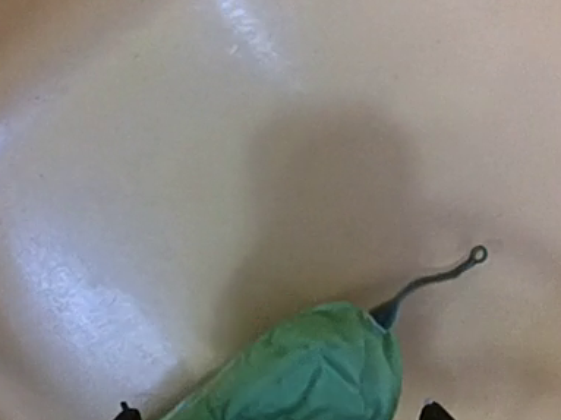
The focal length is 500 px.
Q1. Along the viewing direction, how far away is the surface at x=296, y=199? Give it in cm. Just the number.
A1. 11.6

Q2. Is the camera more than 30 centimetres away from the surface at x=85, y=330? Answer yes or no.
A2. No.

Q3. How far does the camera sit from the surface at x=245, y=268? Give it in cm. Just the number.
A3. 11.9

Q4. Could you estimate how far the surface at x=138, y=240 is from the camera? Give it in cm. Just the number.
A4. 11.8

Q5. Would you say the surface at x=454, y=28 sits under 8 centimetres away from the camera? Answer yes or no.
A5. No.

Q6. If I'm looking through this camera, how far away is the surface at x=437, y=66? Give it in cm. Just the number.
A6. 10.9

